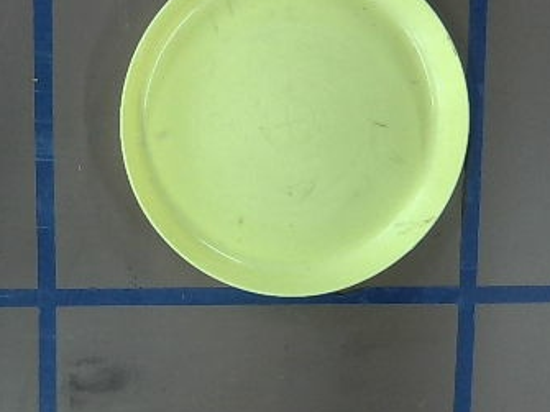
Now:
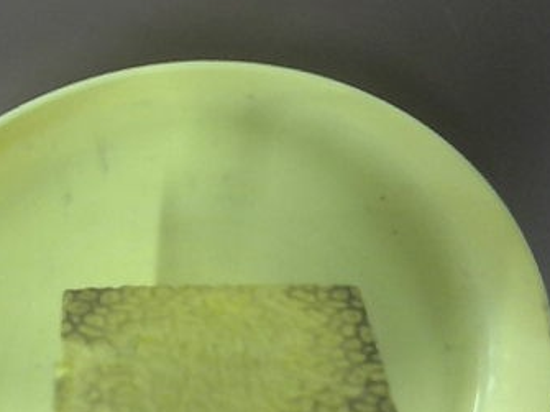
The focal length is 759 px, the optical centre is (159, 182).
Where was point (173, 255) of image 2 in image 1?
[269, 50]
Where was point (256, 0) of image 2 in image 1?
out of view
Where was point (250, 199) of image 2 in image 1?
[301, 18]
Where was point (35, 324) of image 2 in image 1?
[209, 93]
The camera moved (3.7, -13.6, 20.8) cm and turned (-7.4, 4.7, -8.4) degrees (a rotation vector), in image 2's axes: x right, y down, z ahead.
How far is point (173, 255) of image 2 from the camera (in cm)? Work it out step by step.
Match in image 1: (269, 50)
Lens distortion: small
Corrected for the turn = (269, 50) rotated by (7.4, -4.7, 8.4) degrees = (234, -38)
Parallax in y = -38 − 255 = -293 px
Pixels from centre = -38 − 182 = -220 px
Depth = (focal length × move down − pixels from centre × move ahead) ÷ parallax = (759 × (-13.6) − (-220) × 20.8) ÷ (-293) = (-10322.4 − (-4576)) ÷ (-293) = -5746.4 ÷ (-293) = 19.6 cm
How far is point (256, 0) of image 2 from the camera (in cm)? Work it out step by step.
Match in image 1: out of view, so can't triangulate
Depth ≈ 18.4 cm
